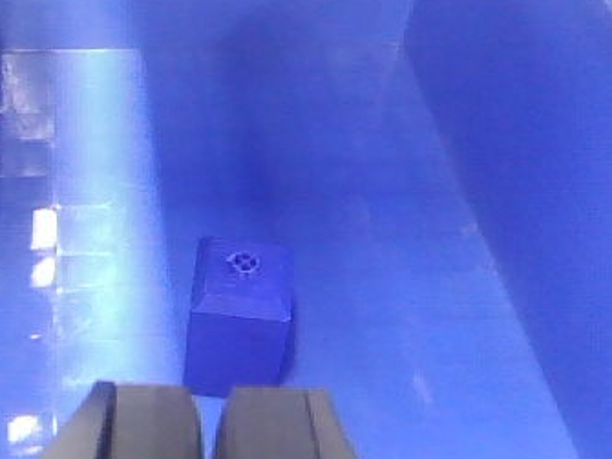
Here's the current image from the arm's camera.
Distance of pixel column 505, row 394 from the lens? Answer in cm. 46.5 cm
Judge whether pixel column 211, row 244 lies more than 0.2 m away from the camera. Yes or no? yes
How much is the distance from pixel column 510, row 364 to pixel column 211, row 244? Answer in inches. 6.8 in
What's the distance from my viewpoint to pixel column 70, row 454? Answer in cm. 9.7 cm
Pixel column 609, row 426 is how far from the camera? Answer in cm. 42.4 cm
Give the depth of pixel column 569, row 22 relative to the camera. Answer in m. 0.457 m
